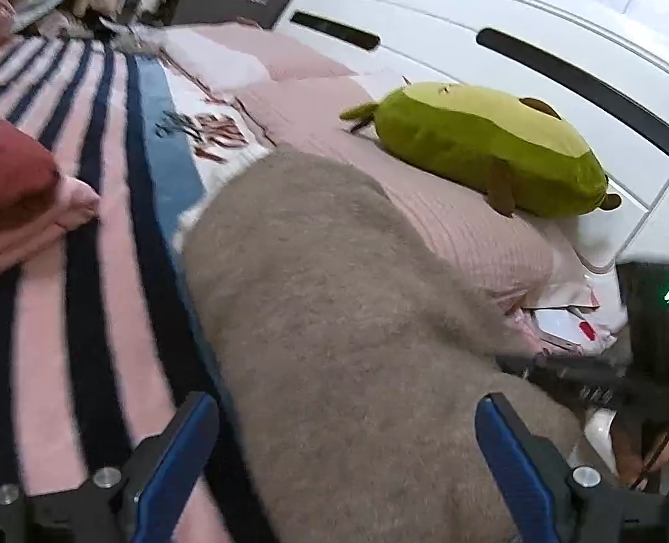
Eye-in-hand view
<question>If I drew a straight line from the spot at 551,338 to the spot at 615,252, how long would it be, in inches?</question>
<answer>Straight line: 9.8 in.</answer>
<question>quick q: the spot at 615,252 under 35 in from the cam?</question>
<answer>Yes</answer>
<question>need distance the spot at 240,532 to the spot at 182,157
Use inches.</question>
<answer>I'd say 18.1 in.</answer>
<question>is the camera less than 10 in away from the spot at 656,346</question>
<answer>Yes</answer>
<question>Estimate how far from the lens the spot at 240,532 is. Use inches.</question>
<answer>I'd estimate 6.4 in.</answer>
